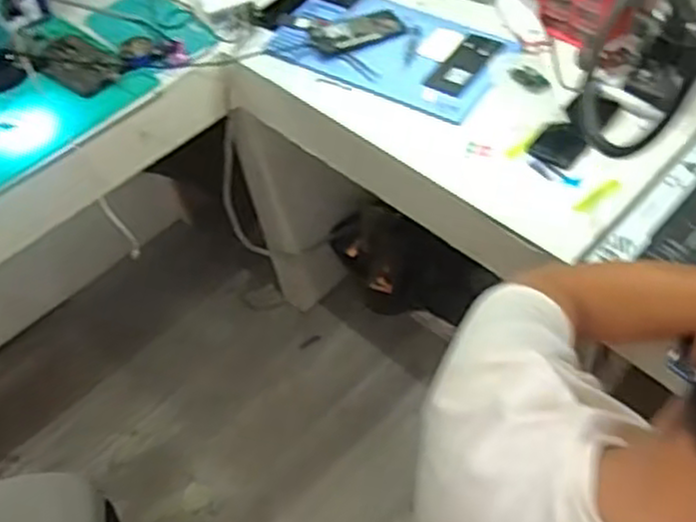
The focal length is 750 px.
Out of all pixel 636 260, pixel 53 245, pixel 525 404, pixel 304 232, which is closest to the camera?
pixel 525 404

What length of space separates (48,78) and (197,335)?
798 millimetres

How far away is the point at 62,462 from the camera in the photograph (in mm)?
1674

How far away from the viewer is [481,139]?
3.606 feet

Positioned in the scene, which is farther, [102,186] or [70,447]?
[70,447]

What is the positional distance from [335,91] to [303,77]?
0.06m

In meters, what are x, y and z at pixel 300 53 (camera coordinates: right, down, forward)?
(-0.073, -0.339, 1.249)

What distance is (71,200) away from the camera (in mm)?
1231

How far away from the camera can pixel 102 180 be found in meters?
1.25

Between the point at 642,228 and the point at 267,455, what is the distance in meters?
1.04

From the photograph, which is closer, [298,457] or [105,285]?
[298,457]

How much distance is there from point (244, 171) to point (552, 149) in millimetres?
629

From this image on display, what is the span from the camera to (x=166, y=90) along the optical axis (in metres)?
1.26

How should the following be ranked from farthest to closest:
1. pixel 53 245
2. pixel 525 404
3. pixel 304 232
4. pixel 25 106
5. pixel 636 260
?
pixel 53 245
pixel 304 232
pixel 25 106
pixel 636 260
pixel 525 404

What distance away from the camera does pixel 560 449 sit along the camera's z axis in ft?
1.76

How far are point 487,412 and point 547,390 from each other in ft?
0.17

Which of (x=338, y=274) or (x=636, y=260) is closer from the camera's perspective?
(x=636, y=260)

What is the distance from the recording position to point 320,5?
133.8 cm

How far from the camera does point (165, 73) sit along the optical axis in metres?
1.27

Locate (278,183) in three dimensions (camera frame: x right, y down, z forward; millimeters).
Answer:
(-134, -155, 1529)

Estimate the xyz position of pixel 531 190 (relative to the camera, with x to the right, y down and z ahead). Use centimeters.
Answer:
(26.1, -9.9, 103.2)

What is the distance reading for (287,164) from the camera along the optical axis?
4.964 feet

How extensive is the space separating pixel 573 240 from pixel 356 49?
0.52m
